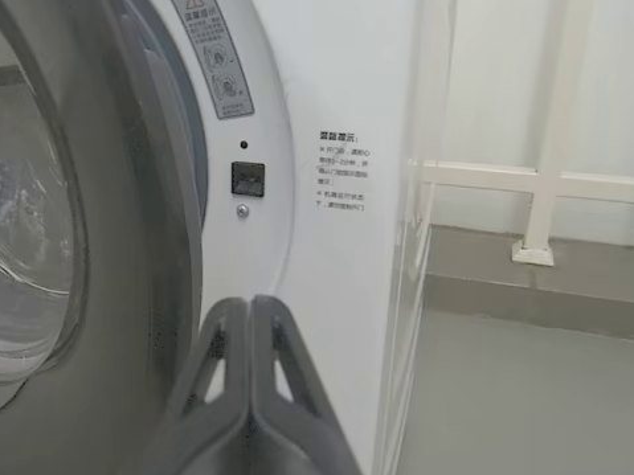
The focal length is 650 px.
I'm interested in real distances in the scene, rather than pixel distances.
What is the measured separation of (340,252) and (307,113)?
87 millimetres

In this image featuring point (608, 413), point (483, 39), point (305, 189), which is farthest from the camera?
point (483, 39)

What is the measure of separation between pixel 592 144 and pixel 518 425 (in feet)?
2.08

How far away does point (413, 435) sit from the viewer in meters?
0.91

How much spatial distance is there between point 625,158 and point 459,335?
1.607 ft

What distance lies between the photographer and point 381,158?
0.38 m

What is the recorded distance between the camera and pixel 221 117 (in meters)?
0.41

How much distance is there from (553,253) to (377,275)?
40.97 inches

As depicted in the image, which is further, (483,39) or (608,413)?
(483,39)

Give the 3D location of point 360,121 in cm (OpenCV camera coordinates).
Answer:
(2.3, -6.6, 37.7)

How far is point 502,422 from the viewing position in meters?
0.96

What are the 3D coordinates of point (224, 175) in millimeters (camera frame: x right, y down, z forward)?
(-62, -41, 426)

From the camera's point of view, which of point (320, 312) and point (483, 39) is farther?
point (483, 39)

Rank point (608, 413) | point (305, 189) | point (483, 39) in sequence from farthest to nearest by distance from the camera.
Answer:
point (483, 39)
point (608, 413)
point (305, 189)

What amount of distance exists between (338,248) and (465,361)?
765 mm

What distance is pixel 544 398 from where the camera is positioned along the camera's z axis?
3.352 feet

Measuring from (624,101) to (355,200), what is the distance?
1089mm

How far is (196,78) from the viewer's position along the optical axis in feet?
1.34

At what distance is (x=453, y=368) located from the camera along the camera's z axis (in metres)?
1.09

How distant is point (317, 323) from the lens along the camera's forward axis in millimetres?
425

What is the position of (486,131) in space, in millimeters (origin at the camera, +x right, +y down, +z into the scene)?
(325, -207, 1344)

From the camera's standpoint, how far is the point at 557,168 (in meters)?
1.26

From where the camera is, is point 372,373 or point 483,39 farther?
point 483,39
